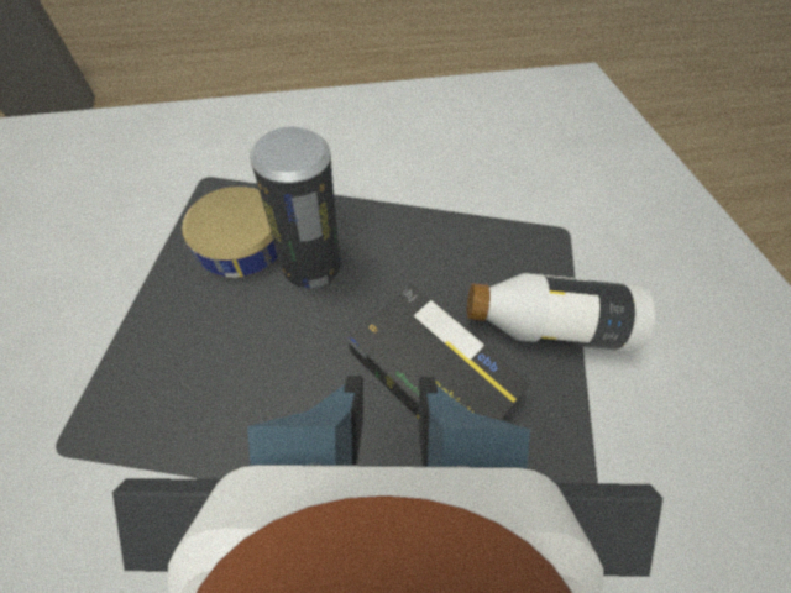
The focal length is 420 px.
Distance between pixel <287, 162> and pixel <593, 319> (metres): 0.250
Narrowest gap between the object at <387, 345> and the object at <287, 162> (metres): 0.062
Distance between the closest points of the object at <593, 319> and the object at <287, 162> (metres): 0.117
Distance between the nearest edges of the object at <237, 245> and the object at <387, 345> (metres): 0.112
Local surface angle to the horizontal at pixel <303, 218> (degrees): 90
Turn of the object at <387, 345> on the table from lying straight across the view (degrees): 45
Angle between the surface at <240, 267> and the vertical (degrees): 0
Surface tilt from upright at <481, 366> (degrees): 90
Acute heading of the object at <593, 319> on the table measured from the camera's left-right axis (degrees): 5
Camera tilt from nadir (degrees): 32
